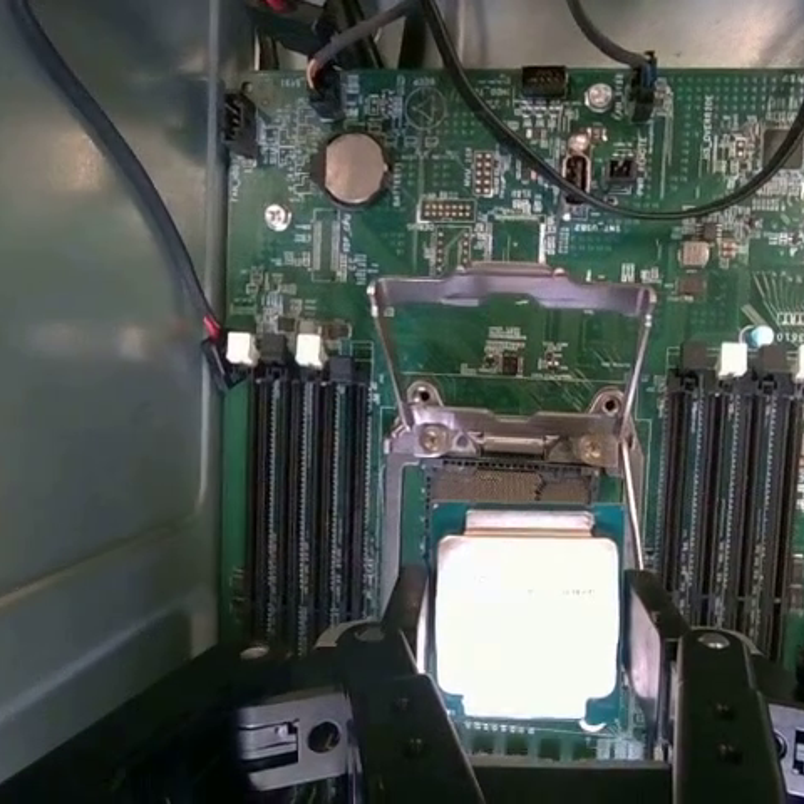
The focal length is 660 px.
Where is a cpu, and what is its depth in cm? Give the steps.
Pixel: (528, 628)
Edges: (523, 721), (528, 510)
Size in pixels = √((528 - 523)² + (721 - 510)²) = 211 px
Physical size ≈ 4.5 cm
Distance from the camera = focal length × physical size / size in pixels = 660 × 4.5 / 211 = 14.1 cm
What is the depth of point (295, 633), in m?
0.21
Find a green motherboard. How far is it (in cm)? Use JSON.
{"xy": [443, 186], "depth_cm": 19.7}
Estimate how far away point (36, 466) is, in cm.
13.5
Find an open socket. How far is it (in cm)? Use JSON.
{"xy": [508, 486], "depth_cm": 19.3}
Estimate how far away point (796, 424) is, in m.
0.19
